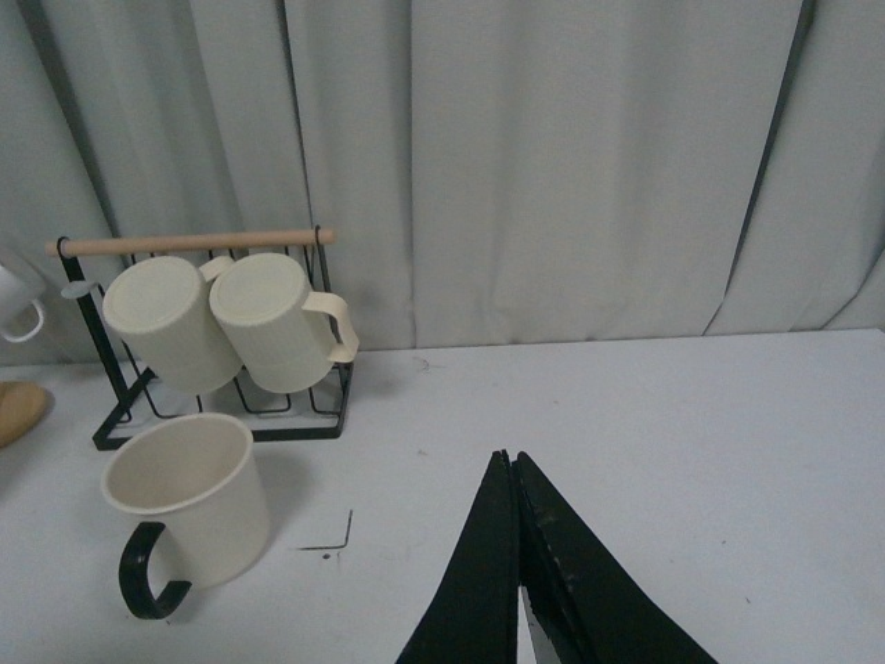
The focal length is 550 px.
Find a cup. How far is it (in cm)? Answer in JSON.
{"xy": [185, 480], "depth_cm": 41.4}
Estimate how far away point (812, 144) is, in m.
0.493
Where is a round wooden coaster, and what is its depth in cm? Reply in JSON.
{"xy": [22, 400], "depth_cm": 55.9}
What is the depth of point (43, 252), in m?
0.533
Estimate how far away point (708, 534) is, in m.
0.406
